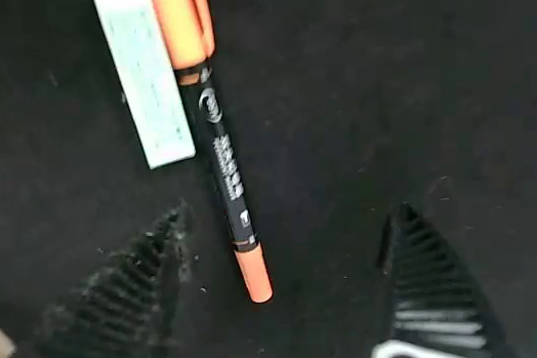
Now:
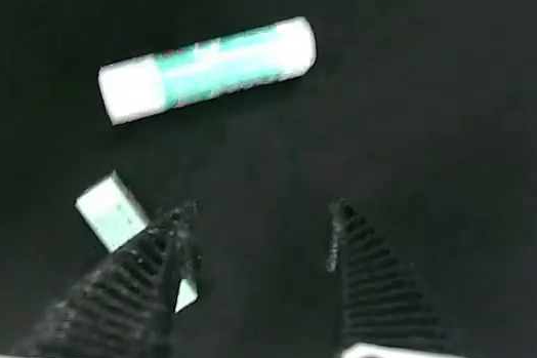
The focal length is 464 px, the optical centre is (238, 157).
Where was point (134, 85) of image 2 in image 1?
out of view
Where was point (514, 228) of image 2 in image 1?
[512, 199]
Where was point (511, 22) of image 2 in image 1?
out of view
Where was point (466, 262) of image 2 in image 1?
[457, 217]
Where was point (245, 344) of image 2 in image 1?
[215, 230]
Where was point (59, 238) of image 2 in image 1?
[44, 34]
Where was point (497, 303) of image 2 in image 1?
[466, 267]
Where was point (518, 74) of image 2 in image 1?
out of view
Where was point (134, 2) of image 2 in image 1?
out of view
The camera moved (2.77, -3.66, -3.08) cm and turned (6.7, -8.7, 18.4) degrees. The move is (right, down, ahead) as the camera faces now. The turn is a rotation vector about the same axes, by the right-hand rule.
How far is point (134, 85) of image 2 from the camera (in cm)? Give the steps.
In image 1: out of view, so can't triangulate
Depth: about 17.2 cm
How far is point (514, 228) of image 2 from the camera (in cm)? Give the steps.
In image 1: (512, 199)
Lens distortion: small
Corrected for the turn = (512, 199) rotated by (-6.7, 8.7, -18.4) degrees = (627, 149)
Disparity in x = 627 - 514 = 113 px
Pixels from centre = 627 - 238 = 389 px
Depth = (focal length * move right - pixels from centre * move ahead) / disparity = (464 * 2.77 - 389 * (-3.08)) / 113 = (1285.28 - (-1198.12)) / 113 = 2483.4 / 113 = 22.0 cm
